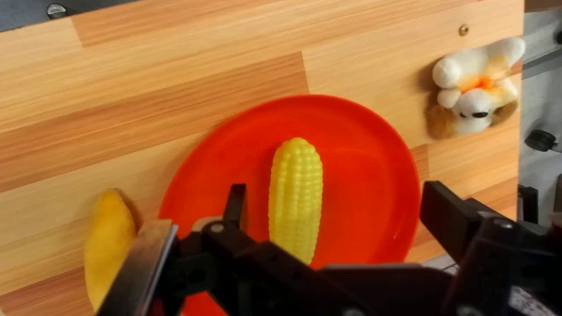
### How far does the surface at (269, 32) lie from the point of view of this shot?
20.5 cm

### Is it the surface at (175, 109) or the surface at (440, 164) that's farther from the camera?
the surface at (440, 164)

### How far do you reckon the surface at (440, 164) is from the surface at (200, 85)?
20.6 cm

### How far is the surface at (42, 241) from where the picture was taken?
20.7 cm

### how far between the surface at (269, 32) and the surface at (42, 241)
19.7 cm

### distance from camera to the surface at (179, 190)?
21.2 cm

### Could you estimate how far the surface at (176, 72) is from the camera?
19.8 cm

